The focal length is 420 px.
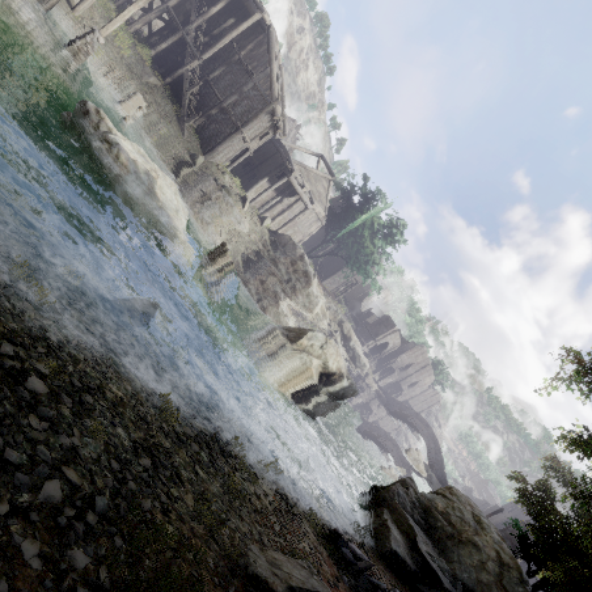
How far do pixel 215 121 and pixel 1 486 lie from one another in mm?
33428

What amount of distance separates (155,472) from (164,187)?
13.3 metres

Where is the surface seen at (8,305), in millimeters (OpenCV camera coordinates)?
(-3693, 124, 5025)

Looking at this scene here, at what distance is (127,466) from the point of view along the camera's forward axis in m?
4.54

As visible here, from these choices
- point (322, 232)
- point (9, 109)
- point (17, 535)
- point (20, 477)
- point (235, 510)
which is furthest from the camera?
point (322, 232)

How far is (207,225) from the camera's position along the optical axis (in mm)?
26975

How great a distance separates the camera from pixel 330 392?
22624 mm

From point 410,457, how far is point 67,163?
145 ft

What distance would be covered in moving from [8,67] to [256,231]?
25.6 meters

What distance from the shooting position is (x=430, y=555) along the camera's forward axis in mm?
14109

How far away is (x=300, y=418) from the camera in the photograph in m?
20.1

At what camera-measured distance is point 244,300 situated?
25530 mm

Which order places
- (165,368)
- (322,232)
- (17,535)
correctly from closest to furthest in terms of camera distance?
(17,535), (165,368), (322,232)

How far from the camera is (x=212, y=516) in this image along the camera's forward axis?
501 cm

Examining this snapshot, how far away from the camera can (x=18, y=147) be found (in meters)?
10.3

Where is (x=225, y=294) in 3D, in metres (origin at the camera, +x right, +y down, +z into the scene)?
(-3.31, -0.06, 19.19)

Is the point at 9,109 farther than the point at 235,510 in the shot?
Yes

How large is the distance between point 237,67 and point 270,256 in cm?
1517

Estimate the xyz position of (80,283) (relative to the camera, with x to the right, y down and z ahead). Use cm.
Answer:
(-411, -23, 762)

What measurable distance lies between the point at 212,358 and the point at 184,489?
8321 millimetres

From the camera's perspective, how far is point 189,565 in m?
4.10

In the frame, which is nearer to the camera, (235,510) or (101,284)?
(235,510)

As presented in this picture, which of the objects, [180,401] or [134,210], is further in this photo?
[134,210]
